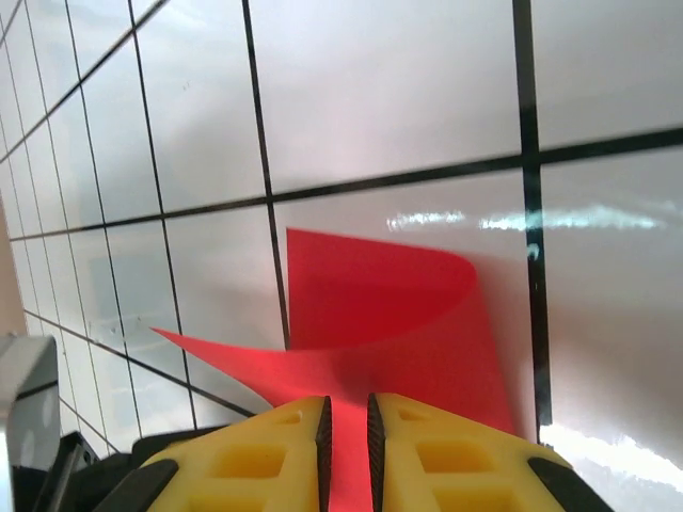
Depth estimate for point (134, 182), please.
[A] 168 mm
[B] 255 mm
B
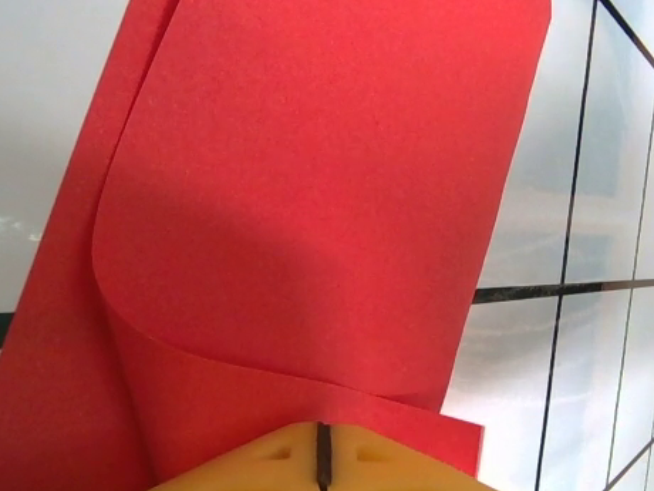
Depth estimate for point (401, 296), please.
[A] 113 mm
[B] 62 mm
A
